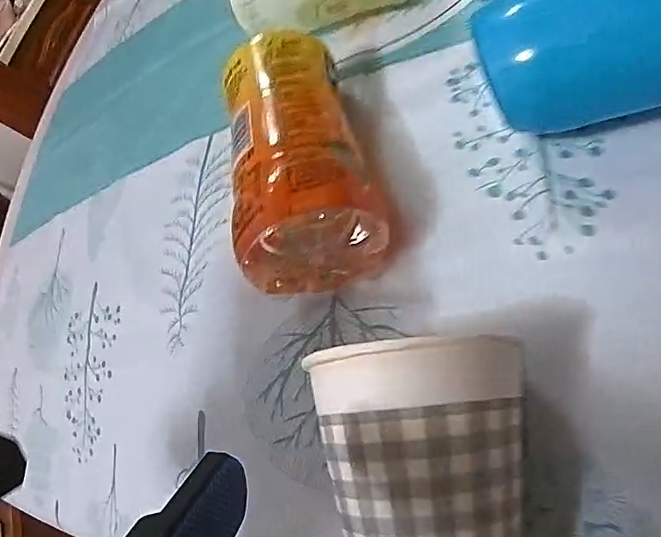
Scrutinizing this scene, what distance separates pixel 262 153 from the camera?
0.714 ft

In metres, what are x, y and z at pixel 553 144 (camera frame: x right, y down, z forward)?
(0.096, -0.057, 0.212)

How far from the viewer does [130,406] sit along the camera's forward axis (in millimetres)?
318

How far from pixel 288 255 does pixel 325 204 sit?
0.03 m

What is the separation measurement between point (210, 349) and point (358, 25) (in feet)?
0.71

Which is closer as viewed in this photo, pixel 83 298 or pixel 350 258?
pixel 350 258

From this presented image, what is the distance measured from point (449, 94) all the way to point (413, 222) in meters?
0.07

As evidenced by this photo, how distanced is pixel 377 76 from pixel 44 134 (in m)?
0.55

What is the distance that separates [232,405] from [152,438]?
7.4cm

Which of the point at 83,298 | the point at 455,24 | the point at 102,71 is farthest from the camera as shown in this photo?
the point at 102,71

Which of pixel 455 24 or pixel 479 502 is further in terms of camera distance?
pixel 455 24

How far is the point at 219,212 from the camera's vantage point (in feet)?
1.05

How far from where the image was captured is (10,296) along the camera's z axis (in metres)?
0.52

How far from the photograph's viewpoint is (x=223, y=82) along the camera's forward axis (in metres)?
0.27

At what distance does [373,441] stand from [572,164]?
0.14 meters

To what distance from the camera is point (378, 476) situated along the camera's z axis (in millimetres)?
140

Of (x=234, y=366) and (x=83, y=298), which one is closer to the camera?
(x=234, y=366)

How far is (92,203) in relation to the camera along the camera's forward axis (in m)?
0.44

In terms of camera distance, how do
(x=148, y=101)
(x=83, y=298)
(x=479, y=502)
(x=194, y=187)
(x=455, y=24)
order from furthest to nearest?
(x=148, y=101) > (x=83, y=298) > (x=194, y=187) > (x=455, y=24) > (x=479, y=502)

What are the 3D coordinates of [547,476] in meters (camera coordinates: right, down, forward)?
(0.077, 0.076, 0.167)

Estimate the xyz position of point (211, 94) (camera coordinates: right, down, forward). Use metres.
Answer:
(-0.096, -0.133, 0.383)

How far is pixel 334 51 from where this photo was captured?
0.32 metres

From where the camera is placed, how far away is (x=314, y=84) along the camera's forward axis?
0.794 ft
